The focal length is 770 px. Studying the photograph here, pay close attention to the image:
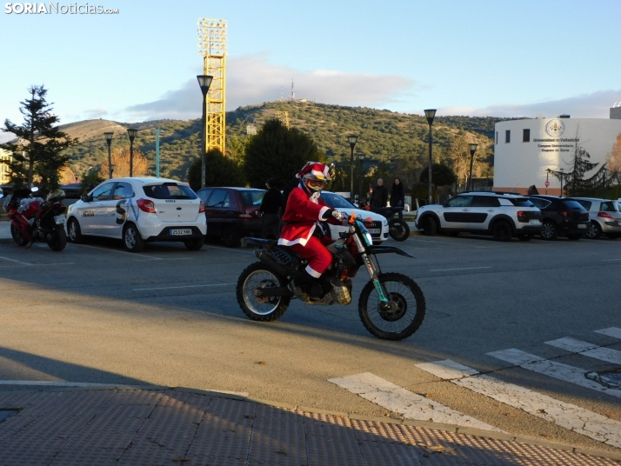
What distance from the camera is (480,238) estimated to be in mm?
26906

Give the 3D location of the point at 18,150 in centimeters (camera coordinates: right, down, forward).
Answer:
(-1637, -461, 4331)

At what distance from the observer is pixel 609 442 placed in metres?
5.12

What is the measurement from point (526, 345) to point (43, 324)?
17.3 feet

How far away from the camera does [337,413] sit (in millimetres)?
5410

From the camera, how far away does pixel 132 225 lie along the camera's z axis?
17250mm

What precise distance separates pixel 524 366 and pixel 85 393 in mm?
4008

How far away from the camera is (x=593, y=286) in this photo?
13.1 metres

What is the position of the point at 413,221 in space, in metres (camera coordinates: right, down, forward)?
(4.99, -0.57, 37.41)

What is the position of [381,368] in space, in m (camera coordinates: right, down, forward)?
(0.64, 1.22, 6.98)

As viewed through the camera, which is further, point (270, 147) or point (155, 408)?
point (270, 147)

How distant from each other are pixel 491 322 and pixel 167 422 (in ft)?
17.9

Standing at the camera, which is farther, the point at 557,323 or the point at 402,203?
the point at 402,203

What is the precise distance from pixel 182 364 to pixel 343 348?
1735 mm

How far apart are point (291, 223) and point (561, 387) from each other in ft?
10.9

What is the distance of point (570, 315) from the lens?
1009 cm

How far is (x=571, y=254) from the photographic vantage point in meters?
20.2

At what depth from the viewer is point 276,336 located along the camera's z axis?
325 inches

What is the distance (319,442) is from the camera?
15.6 ft

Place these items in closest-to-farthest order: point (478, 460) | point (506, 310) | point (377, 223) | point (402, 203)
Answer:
point (478, 460) < point (506, 310) < point (377, 223) < point (402, 203)

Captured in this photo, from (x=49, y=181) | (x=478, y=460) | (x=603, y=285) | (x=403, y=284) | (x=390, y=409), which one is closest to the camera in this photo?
(x=478, y=460)

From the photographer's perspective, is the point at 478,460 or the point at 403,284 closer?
the point at 478,460

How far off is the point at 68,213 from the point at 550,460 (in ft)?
54.9
